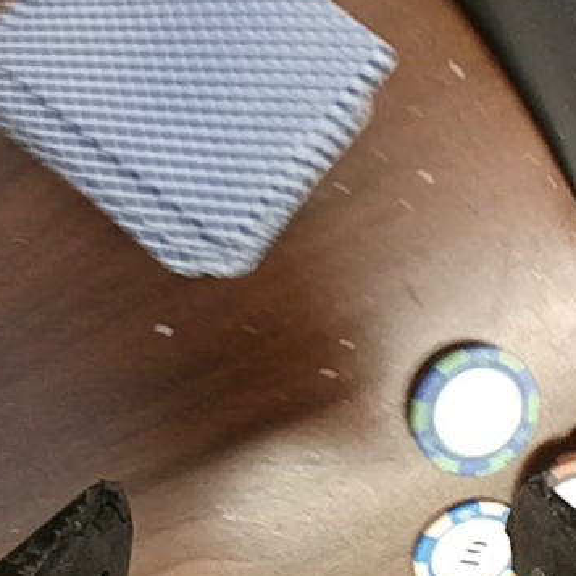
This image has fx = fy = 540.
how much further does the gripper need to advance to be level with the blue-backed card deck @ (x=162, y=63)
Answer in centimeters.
6.1 cm.

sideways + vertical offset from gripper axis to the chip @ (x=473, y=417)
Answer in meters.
0.045 m to the right / 0.024 m down.

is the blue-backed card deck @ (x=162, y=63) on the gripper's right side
No.

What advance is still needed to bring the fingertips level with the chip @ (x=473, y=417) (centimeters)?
5.2 cm.

